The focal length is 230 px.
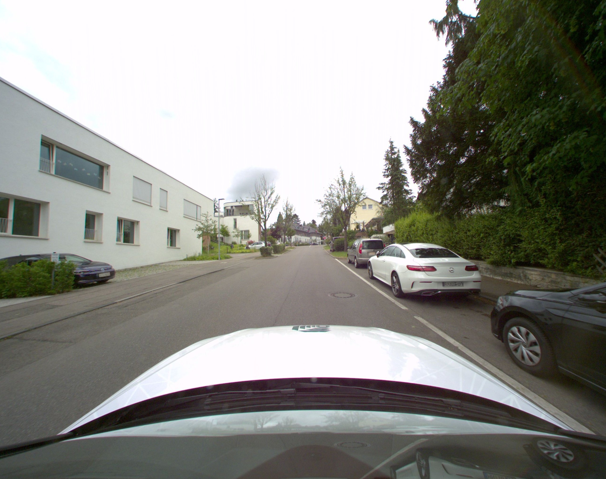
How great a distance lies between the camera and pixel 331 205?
24168 mm

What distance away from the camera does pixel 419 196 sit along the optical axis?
33.7 feet

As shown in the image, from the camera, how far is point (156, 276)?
1169cm

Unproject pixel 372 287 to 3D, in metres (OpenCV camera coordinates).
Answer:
(2.22, 1.52, 7.31)

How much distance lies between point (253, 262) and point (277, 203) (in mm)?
8255

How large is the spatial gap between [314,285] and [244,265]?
9.38 m

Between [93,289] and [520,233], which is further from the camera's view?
[93,289]

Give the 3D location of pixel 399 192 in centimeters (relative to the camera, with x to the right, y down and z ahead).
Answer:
(892, -428, 2101)

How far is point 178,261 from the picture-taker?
73.0 ft

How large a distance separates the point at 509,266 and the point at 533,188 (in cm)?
243

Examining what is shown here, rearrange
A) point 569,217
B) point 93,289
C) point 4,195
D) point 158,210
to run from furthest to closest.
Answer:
point 158,210, point 4,195, point 93,289, point 569,217

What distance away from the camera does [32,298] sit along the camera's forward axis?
25.7 ft

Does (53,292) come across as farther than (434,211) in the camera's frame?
No

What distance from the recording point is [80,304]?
6600 mm

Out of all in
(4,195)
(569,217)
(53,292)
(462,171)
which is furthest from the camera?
(4,195)

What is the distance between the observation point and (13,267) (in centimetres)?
848

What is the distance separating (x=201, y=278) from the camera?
1124 centimetres

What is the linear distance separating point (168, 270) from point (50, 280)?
611cm

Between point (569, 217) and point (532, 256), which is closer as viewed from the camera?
point (569, 217)

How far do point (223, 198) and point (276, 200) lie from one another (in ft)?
16.8

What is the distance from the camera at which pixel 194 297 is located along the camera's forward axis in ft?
22.8

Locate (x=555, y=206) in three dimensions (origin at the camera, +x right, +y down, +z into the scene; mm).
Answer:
(6192, -809, 5481)

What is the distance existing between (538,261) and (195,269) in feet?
51.5
